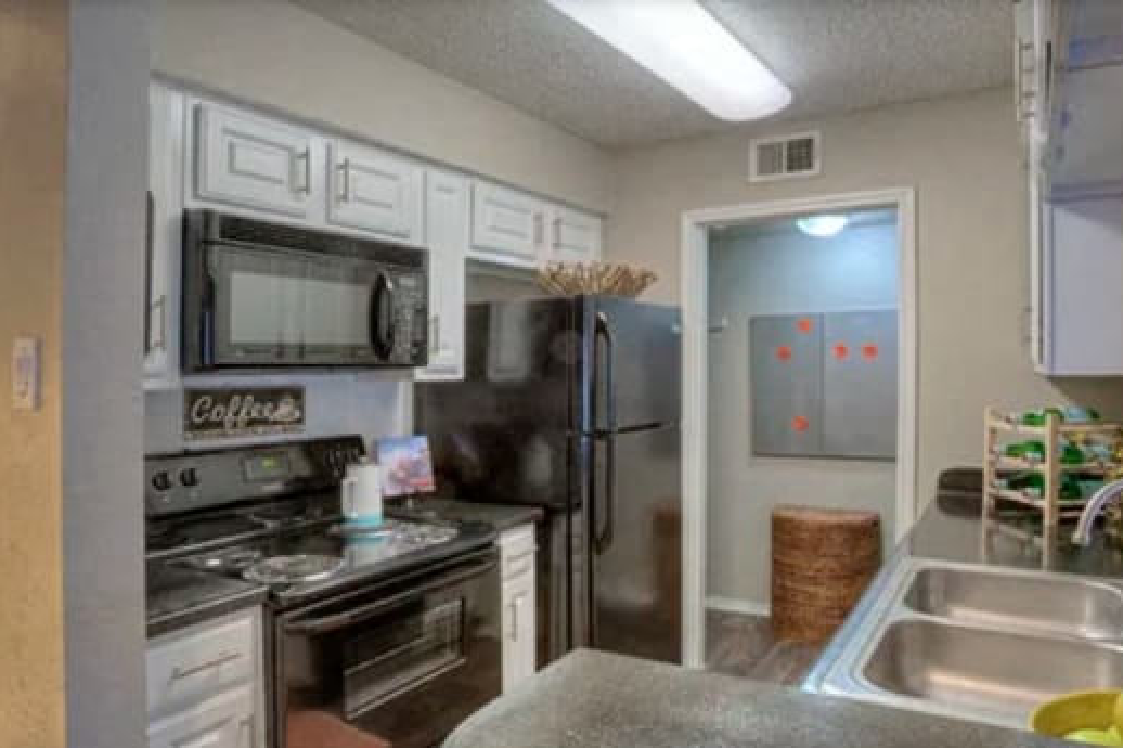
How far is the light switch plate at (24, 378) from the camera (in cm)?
144.6
